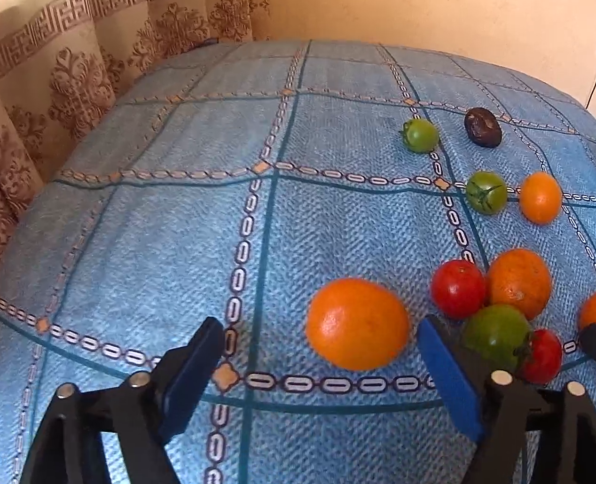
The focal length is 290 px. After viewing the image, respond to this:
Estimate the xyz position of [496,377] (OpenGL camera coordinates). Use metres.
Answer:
(0.055, -0.039, -0.061)

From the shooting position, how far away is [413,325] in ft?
0.418

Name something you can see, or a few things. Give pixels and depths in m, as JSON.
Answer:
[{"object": "green tomato", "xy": [497, 334], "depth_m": 0.092}]

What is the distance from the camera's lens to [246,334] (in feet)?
0.411

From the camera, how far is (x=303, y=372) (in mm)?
114

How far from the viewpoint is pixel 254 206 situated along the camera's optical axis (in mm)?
171

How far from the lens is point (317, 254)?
151mm

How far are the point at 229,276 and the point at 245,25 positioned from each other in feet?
2.411

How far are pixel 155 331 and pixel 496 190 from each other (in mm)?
212

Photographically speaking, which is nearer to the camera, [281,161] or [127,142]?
[281,161]

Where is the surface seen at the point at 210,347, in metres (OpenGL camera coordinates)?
(-0.033, -0.039, -0.099)

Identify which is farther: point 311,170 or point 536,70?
point 536,70

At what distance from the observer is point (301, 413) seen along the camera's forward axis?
0.340ft

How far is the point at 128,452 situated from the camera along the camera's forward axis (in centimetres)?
4.3

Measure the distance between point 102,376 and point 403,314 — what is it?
14.6cm

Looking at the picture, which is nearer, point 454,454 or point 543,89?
point 454,454

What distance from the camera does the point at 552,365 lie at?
0.086 meters

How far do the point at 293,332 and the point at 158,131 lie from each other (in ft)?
0.731
